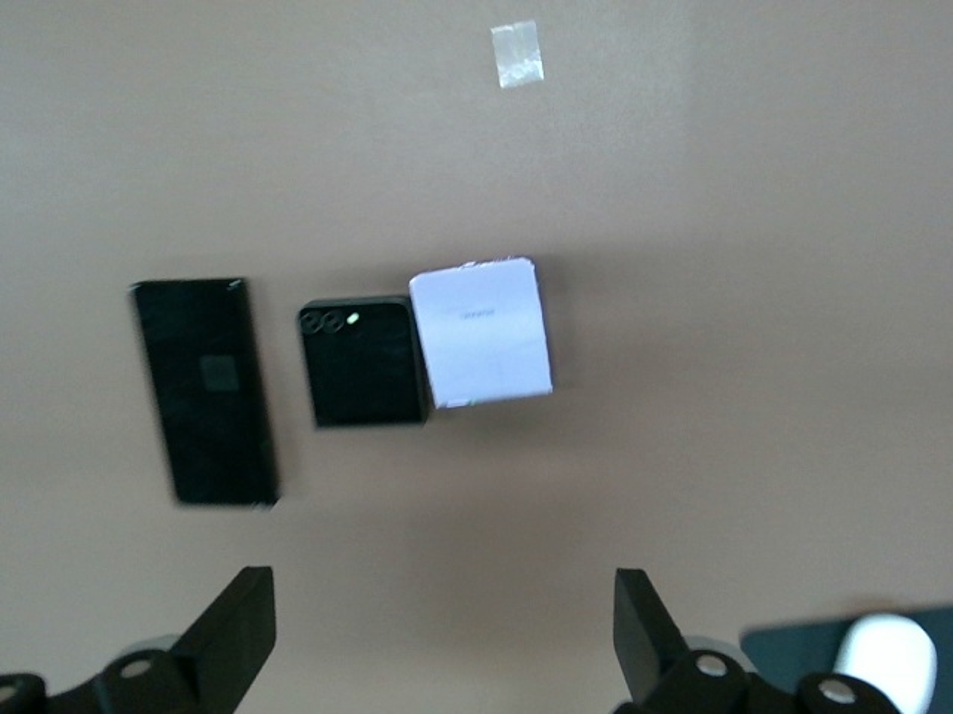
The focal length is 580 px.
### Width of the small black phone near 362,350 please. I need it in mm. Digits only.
71

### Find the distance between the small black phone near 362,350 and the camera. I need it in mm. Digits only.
355

